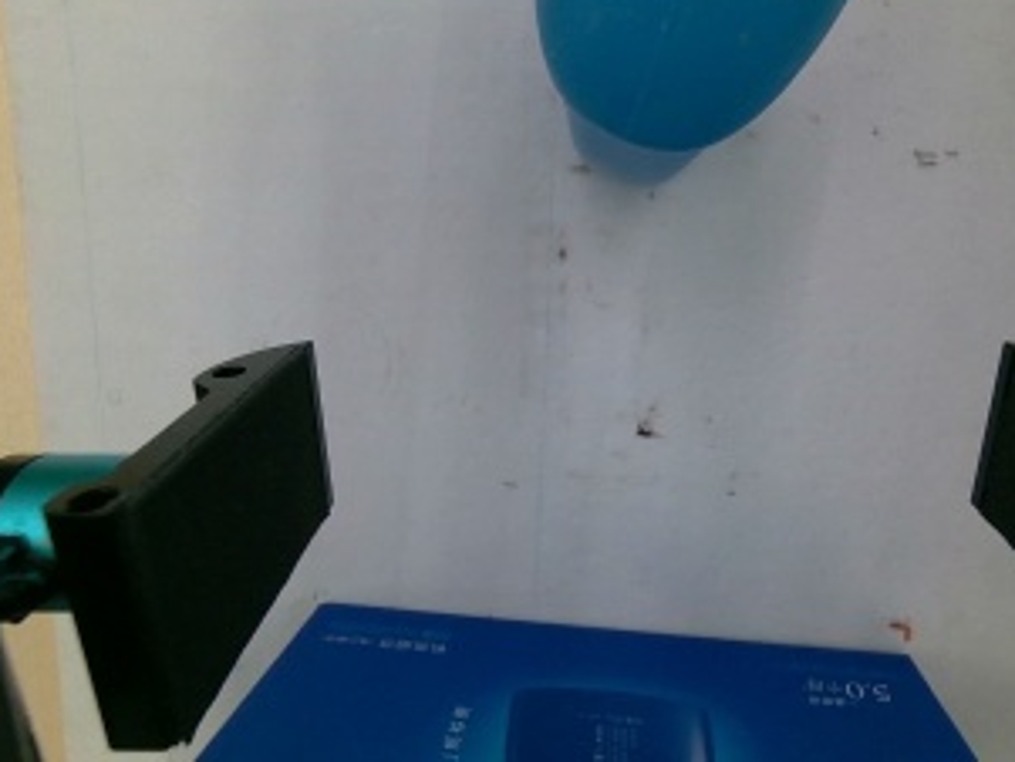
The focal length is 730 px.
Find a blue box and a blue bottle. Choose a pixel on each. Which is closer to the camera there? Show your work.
Blue box: pixel (396, 686), depth ≈ 25.1 cm
Blue bottle: pixel (682, 32), depth ≈ 10.8 cm
Depths: 10.8 < 25.1
Answer: blue bottle
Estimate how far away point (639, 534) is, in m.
0.292
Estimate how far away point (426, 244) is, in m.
0.275
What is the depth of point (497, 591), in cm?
29.8
